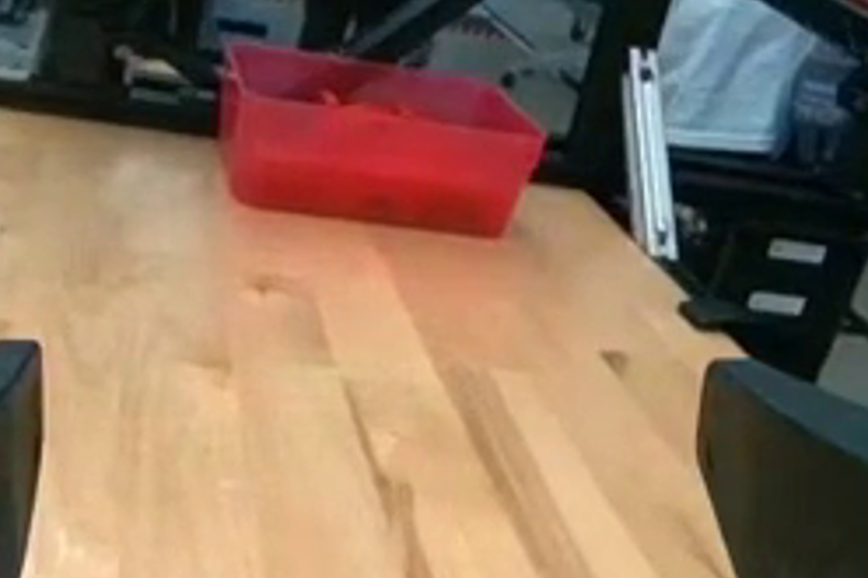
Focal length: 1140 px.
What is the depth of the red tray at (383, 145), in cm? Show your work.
True size ≈ 18.6 cm
Edge pixels: (223, 122), (535, 162)
Size in the image = sqrt((535 - 223)^2 + (162 - 122)^2) = 315 px
Distance = focal length * true size / size in the image = 1140 * 18.6 / 315 = 67.3 cm
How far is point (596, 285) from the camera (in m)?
0.657
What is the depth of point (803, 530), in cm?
9.3
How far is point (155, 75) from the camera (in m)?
0.806
